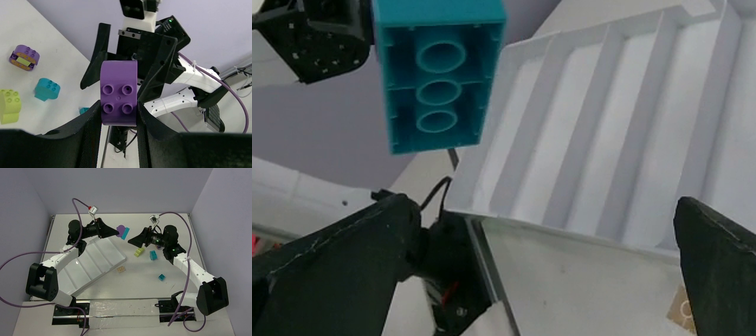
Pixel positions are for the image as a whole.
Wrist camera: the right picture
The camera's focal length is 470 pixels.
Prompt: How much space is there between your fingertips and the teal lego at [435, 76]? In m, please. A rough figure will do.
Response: About 0.05 meters.

